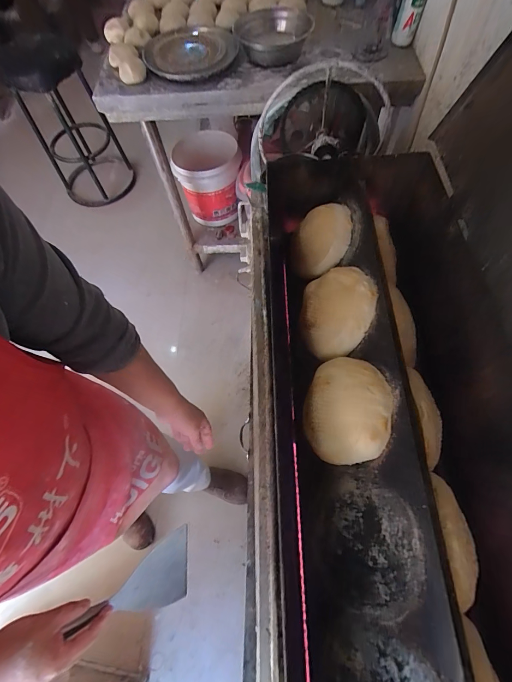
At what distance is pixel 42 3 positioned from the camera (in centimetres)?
183.3

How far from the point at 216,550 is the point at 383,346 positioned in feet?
3.111

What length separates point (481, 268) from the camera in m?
0.441

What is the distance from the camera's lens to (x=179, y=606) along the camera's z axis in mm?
983

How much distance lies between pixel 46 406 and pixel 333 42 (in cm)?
102.8

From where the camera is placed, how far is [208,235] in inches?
52.36

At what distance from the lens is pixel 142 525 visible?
1068 mm

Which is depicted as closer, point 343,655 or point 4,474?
point 4,474

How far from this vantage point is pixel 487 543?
419 millimetres

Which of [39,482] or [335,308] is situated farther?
[335,308]

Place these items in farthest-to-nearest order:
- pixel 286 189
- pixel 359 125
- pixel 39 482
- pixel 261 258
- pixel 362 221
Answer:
1. pixel 359 125
2. pixel 261 258
3. pixel 286 189
4. pixel 362 221
5. pixel 39 482

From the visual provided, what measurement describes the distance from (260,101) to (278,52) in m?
0.117

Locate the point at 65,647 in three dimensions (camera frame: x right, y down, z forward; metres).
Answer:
(-0.221, 0.354, 0.381)

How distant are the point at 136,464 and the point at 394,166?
696mm

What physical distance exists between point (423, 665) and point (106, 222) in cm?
183.2

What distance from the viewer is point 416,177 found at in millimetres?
551

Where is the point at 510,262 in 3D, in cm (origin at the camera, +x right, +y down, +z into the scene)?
(30.7, -9.5, 39.7)

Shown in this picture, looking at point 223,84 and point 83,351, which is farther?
point 223,84

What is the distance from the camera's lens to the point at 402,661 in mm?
325

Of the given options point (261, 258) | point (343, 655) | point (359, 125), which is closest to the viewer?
point (343, 655)

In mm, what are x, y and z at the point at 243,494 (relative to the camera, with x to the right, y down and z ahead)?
(-40, 493, 1060)

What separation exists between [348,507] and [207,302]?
1.145 metres

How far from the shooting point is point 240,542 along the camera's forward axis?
105.7cm
